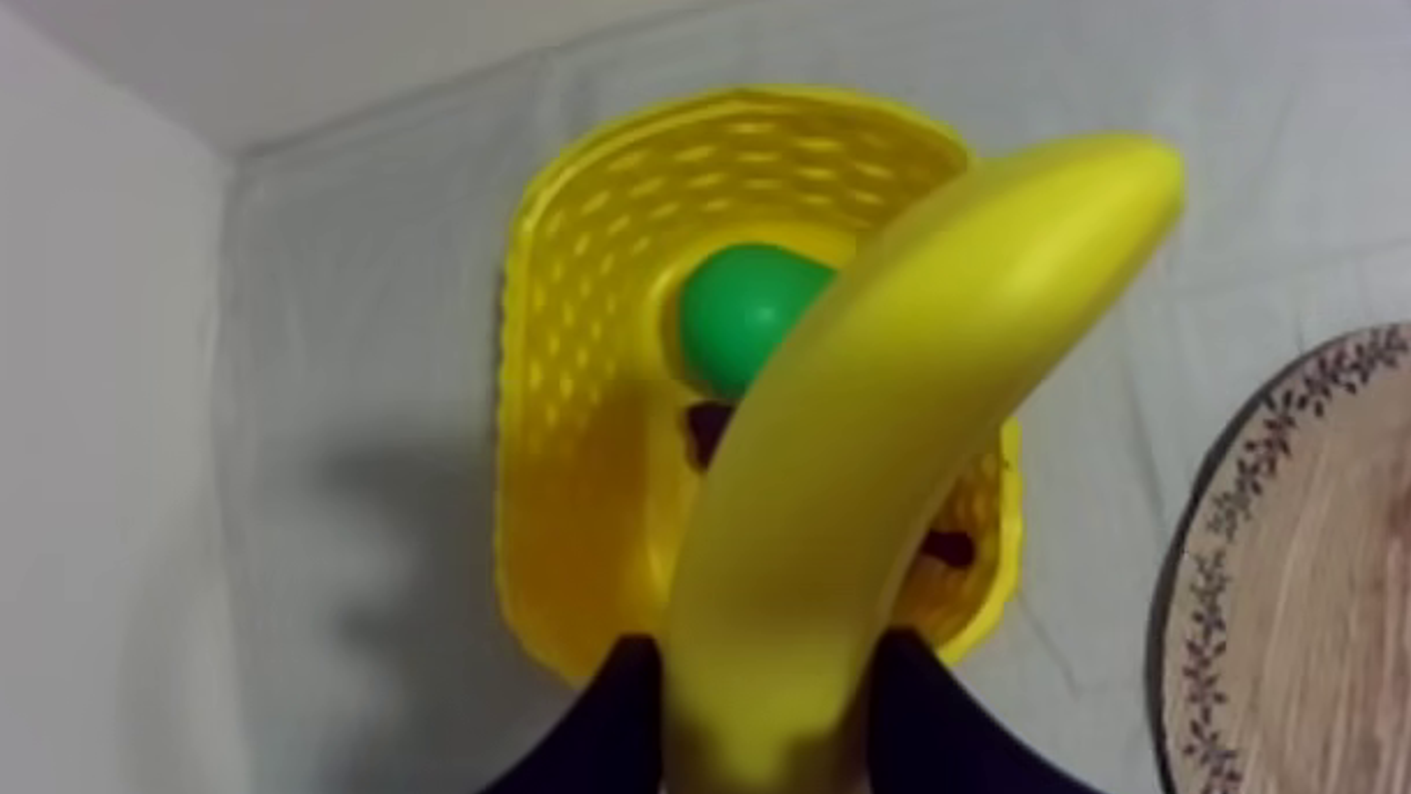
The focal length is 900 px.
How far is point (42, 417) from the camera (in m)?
0.333
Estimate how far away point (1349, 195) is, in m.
0.398
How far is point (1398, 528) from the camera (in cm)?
35.8
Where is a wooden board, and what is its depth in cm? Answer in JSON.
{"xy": [1356, 561], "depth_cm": 36.0}
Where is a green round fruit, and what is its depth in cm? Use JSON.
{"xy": [743, 315], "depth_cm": 37.5}
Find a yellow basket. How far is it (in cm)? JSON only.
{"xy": [579, 399], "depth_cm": 37.7}
